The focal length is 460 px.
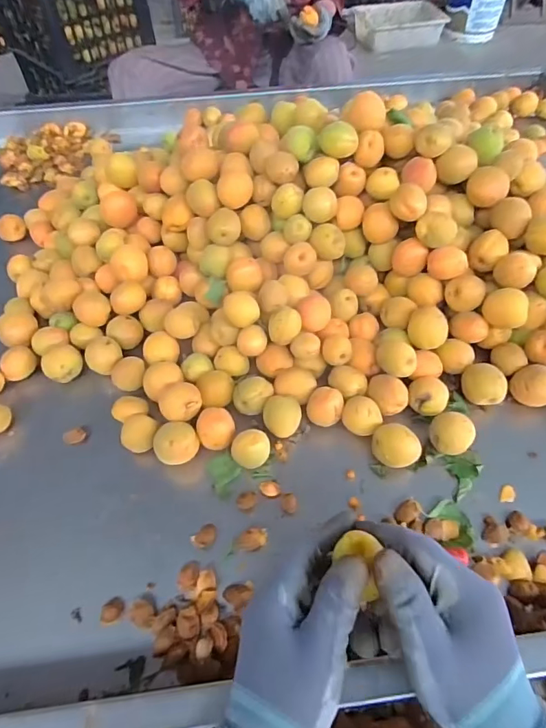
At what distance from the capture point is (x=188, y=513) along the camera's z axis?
0.480 m

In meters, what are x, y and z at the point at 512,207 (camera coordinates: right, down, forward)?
(0.285, -0.186, 0.548)

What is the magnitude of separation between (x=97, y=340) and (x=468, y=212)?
48.7cm

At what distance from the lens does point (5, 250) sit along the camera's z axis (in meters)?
0.748

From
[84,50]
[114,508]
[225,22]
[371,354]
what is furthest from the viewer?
[84,50]

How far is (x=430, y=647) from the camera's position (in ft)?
0.847

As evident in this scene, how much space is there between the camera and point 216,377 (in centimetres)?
52.3

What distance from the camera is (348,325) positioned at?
0.581m

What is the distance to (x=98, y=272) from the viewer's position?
63.2 centimetres

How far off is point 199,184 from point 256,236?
95 mm

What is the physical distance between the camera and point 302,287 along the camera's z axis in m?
0.581

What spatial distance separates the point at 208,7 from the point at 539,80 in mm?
832

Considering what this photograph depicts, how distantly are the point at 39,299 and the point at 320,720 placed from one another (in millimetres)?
562

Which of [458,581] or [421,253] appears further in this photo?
[421,253]

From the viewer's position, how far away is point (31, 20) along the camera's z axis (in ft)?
4.830

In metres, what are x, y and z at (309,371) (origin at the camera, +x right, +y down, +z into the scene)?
(0.043, 0.009, 0.536)

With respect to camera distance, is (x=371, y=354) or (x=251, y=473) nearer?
(x=251, y=473)

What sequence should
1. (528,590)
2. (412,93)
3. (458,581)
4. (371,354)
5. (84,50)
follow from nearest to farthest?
(458,581) < (528,590) < (371,354) < (412,93) < (84,50)

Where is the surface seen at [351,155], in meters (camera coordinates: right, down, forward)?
(0.096, -0.254, 0.562)

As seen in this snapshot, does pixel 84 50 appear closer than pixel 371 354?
No

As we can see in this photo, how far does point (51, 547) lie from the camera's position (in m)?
0.460

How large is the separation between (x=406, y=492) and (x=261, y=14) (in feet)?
3.943

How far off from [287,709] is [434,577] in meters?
0.113
